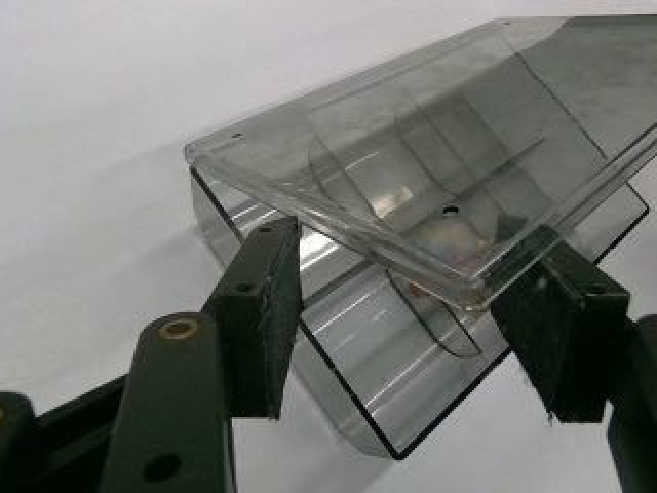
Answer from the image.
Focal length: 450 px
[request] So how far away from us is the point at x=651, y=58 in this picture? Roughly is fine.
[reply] Estimated at 17cm.
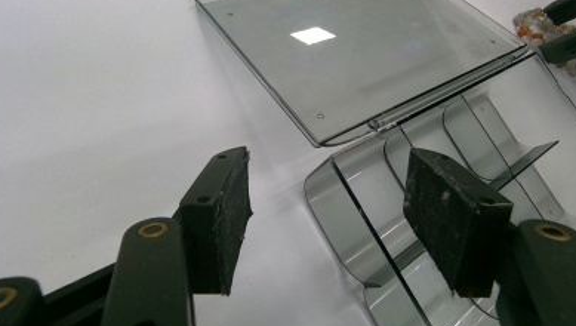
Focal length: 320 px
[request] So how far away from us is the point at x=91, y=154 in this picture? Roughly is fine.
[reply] Estimated at 15cm.
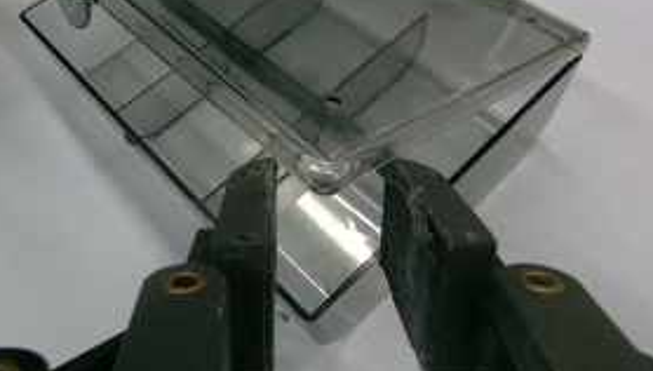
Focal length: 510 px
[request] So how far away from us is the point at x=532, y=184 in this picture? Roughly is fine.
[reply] Estimated at 20cm.
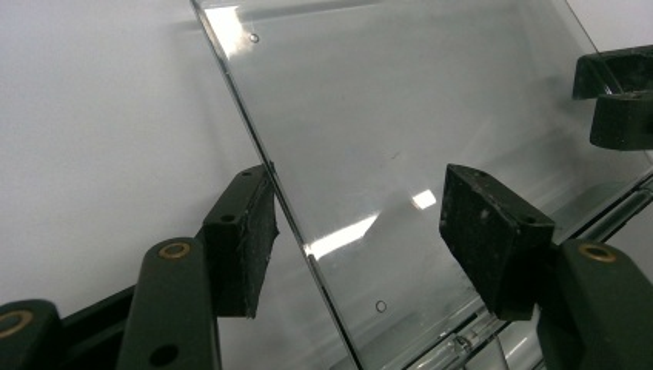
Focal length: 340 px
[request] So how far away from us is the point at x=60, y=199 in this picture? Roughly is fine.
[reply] Estimated at 9cm.
